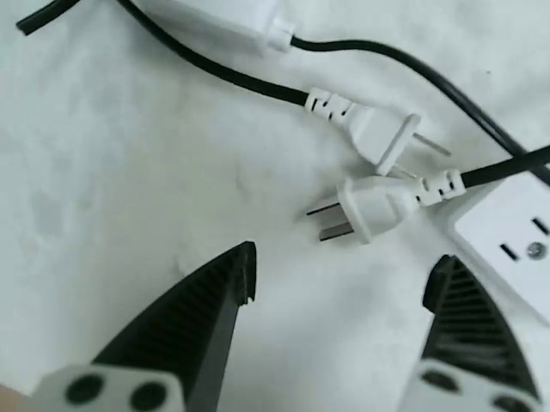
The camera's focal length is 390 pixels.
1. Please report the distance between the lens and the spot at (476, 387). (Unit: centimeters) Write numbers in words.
seven centimetres
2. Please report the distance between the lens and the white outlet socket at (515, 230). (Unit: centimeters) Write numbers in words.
twelve centimetres
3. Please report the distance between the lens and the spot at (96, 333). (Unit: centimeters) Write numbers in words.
eighteen centimetres
